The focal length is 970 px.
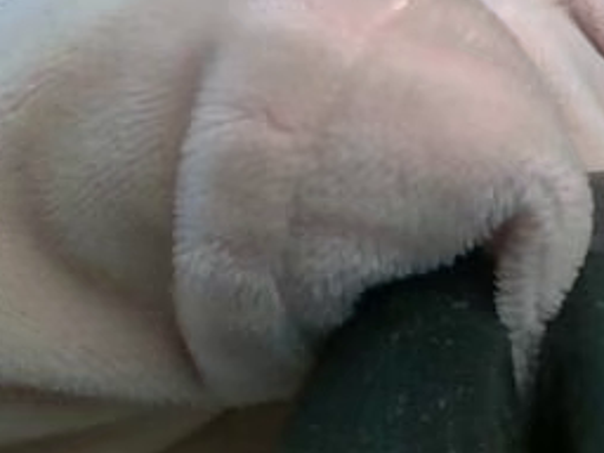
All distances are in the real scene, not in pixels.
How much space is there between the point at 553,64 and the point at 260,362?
0.06 m

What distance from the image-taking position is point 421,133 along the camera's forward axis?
0.07 m

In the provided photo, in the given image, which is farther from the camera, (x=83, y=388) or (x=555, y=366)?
(x=83, y=388)

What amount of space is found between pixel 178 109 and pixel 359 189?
1.6 cm

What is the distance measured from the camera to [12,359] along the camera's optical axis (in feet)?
0.27

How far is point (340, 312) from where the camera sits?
0.07m

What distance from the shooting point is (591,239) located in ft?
0.23

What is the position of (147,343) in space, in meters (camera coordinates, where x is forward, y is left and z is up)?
(0.083, 0.013, -0.010)

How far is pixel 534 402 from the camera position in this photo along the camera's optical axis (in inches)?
2.60

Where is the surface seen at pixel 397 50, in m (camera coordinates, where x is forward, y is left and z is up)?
(0.069, -0.007, 0.013)

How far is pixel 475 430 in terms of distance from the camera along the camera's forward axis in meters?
0.06

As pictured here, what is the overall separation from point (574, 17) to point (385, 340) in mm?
77

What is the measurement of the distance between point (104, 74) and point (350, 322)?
0.03 m

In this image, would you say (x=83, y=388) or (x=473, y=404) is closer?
(x=473, y=404)

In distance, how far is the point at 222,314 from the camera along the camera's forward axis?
0.242ft

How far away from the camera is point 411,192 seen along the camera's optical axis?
6.6 cm

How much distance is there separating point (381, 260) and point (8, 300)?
0.03 metres

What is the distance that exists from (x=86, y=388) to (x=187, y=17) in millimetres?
33

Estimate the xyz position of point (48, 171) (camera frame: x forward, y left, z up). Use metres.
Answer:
(0.078, 0.020, 0.004)

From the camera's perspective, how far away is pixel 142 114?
74 millimetres
